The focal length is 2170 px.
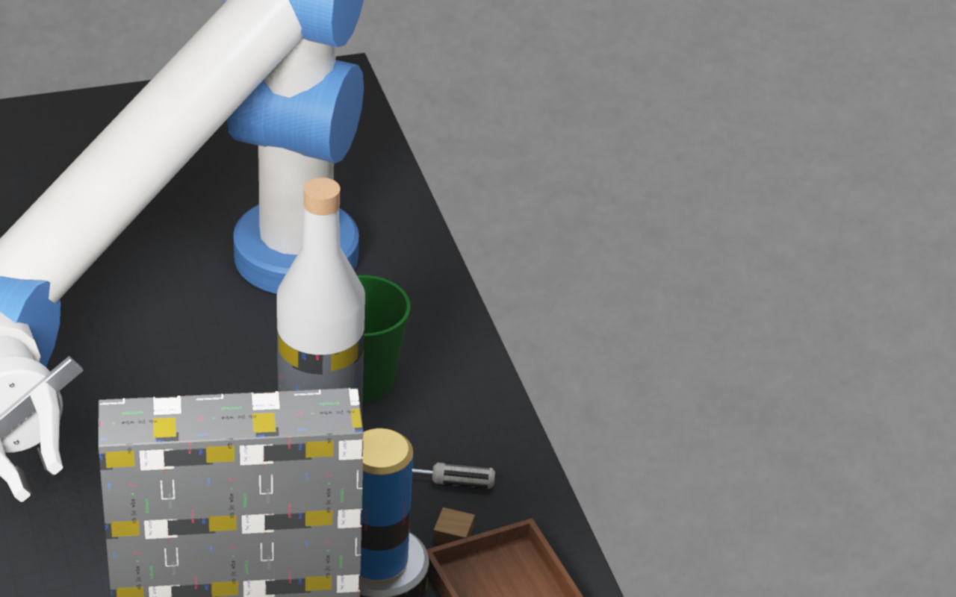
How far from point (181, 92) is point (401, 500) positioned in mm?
427

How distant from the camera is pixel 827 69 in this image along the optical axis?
396.4 centimetres

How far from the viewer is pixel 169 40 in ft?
12.879

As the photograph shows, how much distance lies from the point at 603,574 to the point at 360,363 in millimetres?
282

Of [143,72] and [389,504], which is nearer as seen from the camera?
[389,504]

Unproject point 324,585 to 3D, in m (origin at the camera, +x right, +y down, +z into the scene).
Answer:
(-0.121, 0.226, 1.714)

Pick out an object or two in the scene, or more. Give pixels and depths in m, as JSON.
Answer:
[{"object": "can", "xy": [385, 504], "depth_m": 1.771}, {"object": "bottle", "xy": [320, 304], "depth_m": 1.850}]

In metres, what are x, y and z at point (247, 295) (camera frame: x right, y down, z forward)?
(-0.230, -0.003, 2.166)

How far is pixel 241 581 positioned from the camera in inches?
66.92

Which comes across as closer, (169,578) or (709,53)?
(169,578)

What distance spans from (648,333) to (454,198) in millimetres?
445

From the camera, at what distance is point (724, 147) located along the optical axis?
376.1 cm

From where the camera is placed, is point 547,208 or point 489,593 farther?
point 547,208

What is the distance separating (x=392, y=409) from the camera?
2050 millimetres

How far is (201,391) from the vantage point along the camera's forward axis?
2055 millimetres

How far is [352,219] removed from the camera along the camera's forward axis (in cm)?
221.6

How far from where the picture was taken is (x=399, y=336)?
2.014 meters

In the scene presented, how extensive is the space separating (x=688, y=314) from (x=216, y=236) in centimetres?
132.3
